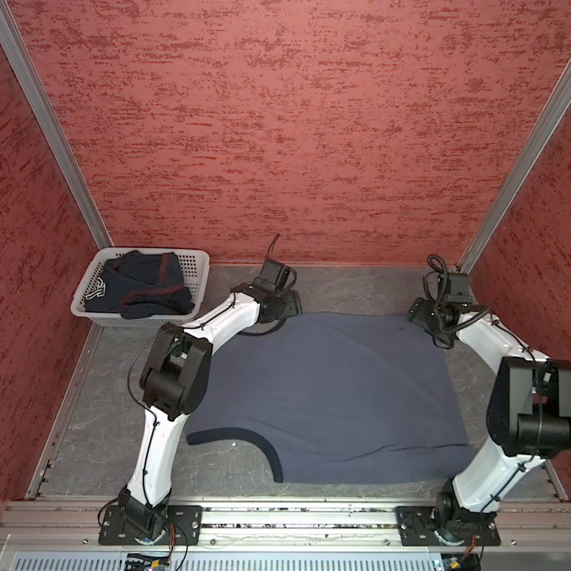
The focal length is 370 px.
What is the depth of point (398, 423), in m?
0.918
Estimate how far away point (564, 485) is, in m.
0.856
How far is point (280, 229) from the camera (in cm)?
115.4
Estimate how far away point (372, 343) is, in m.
1.042
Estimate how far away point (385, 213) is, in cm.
111.5
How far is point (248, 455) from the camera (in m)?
0.848
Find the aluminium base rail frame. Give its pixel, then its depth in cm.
(560, 526), 77.2 cm
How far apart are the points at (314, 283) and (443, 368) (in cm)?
45.8
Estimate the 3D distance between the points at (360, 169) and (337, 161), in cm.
6.8
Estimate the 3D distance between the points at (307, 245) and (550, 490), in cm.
88.5
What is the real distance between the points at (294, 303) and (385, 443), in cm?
39.6
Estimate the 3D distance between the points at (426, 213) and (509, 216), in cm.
22.4
